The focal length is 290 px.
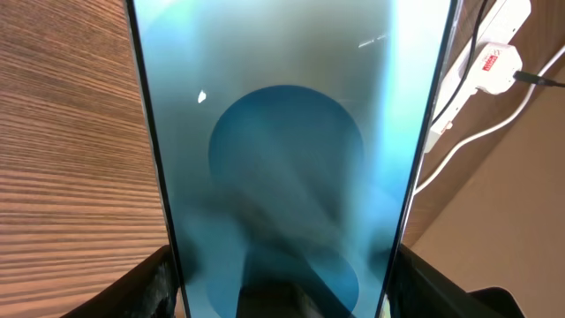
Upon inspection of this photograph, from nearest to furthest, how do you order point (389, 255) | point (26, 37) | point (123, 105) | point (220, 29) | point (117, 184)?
point (220, 29) < point (389, 255) < point (26, 37) < point (123, 105) < point (117, 184)

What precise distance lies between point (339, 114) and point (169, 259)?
66mm

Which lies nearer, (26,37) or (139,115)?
(26,37)

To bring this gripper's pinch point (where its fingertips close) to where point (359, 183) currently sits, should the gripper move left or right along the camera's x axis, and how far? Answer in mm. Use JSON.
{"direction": "right", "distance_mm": 23}

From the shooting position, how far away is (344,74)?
0.229ft

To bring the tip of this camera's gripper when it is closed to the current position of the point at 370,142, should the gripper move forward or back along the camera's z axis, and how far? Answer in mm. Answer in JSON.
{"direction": "back", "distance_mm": 19}

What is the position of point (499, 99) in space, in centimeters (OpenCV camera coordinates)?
(39.4, -11.0, 51.6)

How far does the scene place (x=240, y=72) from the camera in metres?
0.07

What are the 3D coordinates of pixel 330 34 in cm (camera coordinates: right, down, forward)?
(1.1, -2.9, 6.6)

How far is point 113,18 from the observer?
0.485ft

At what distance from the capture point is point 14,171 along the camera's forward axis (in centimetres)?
16.1

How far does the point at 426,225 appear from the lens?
0.72 m

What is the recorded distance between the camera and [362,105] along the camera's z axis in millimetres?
73

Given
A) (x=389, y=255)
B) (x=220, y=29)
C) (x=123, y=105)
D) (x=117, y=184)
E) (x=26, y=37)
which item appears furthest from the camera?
(x=117, y=184)

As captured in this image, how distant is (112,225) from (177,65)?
19.5 cm

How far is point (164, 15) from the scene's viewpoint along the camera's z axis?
64 mm

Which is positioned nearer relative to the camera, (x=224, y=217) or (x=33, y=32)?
(x=224, y=217)

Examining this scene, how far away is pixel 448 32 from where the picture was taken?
6.7 centimetres

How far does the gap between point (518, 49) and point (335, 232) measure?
1.773 feet

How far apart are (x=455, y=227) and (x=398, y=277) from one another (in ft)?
2.44

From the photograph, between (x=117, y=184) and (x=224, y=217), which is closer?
(x=224, y=217)

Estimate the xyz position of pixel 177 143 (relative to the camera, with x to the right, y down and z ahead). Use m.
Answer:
(-0.029, -0.004, 0.077)

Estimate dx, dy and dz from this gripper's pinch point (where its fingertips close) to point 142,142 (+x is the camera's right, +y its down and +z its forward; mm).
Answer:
(-95, -45, 99)

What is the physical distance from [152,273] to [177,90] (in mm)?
49

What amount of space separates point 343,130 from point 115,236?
22.1cm

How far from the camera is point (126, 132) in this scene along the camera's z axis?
184 millimetres

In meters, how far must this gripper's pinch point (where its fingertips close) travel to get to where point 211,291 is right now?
0.03
